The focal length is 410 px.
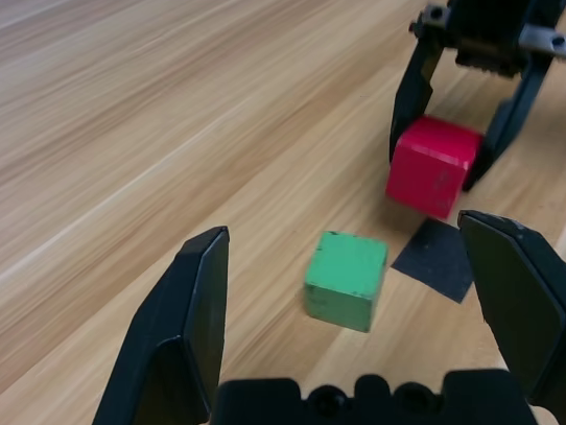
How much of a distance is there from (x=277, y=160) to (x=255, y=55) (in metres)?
0.174

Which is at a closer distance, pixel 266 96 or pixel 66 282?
pixel 66 282

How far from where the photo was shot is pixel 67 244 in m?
0.319

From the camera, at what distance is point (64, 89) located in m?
0.445

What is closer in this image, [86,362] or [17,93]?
[86,362]

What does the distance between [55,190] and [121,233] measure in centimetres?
8.4

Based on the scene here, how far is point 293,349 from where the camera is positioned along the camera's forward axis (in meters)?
0.246

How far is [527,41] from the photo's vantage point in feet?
0.699

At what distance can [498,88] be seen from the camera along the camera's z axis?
1.324ft

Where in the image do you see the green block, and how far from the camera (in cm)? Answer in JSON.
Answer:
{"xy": [347, 279], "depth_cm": 23.0}

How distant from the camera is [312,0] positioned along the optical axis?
21.55 inches

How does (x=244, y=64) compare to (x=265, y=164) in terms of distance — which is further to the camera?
(x=244, y=64)

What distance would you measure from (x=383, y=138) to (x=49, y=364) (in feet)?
1.009

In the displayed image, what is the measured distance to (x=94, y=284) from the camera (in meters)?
0.293

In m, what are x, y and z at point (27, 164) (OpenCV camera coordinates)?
(-0.229, -0.043, 0.375)

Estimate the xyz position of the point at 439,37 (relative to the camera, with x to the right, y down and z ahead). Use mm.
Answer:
(93, -104, 243)

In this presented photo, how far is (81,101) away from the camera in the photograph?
43.2 centimetres

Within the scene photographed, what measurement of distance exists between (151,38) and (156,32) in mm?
11
